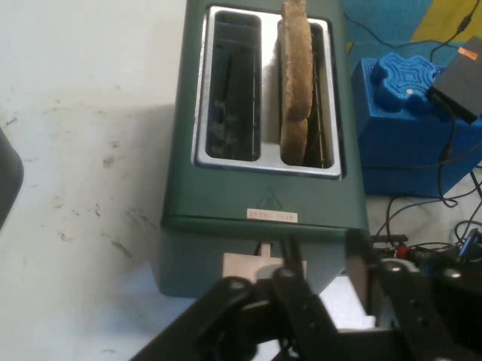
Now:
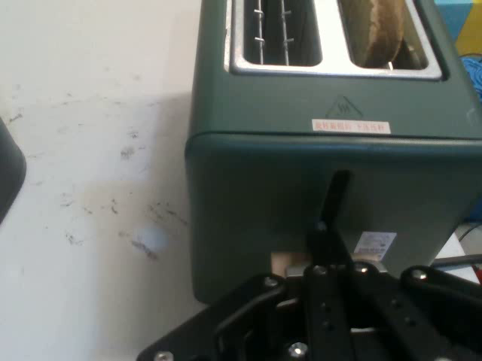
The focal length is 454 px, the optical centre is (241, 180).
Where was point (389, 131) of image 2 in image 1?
[297, 221]
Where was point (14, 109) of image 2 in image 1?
[10, 112]
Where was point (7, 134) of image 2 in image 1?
[9, 148]
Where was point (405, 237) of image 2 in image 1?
[309, 273]
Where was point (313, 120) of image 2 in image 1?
[248, 209]
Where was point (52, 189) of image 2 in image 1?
[45, 191]
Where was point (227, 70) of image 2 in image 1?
[192, 162]
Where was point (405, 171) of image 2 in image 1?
[305, 244]
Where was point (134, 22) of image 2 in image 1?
[116, 26]
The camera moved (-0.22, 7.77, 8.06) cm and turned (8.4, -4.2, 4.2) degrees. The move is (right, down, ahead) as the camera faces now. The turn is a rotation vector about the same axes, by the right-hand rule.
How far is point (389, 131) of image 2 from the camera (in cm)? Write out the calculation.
Match in image 1: (297, 221)
Lens distortion: small
Corrected for the turn = (297, 221) rotated by (-8.4, 4.2, -4.2) degrees = (338, 285)
Disparity in y = 285 − 131 = 154 px
Pixels from centre = 285 − 180 = 105 px
Depth = (focal length × move down − pixels from centre × move ahead) / disparity = (454 × 7.77 − 105 × 8.06) / 154 = (3527.58 − 846.3) / 154 = 2681.28 / 154 = 17.4 cm
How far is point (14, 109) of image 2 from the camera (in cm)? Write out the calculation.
Match in image 1: (10, 112)
Lens distortion: small
Corrected for the turn = (10, 112) rotated by (-8.4, 4.2, -4.2) degrees = (50, 195)
Disparity in y = 195 − 109 = 86 px
Pixels from centre = 195 − 180 = 15 px
Depth = (focal length × move down − pixels from centre × move ahead) / disparity = (454 × 7.77 − 15 × 8.06) / 86 = (3527.58 − 120.9) / 86 = 3406.68 / 86 = 39.6 cm
